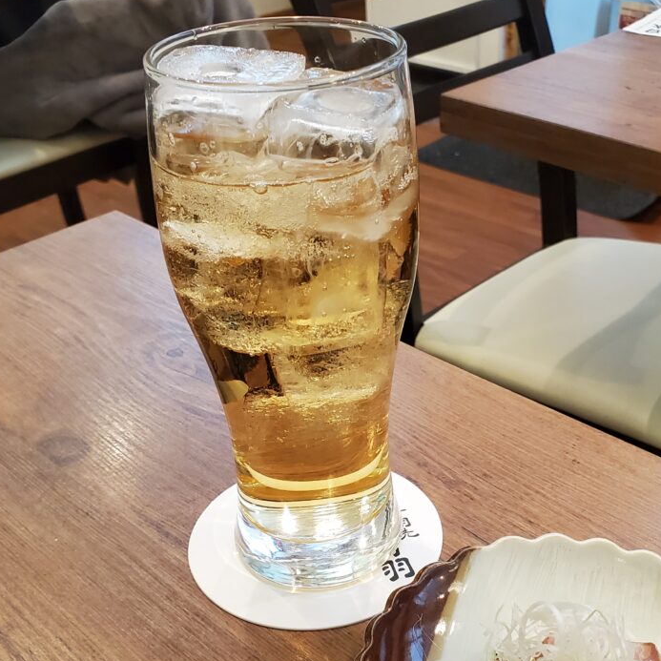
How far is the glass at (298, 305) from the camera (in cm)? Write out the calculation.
Opposite edges: (273, 18), (312, 589)
Physical size ≈ 18.0 cm
Apparent size = √((312 - 273)² + (589 - 18)²) = 572 px
Focal length ≈ 920 px
Distance from the camera = focal length × physical size / apparent size = 920 × 18.0 / 572 = 29.0 cm
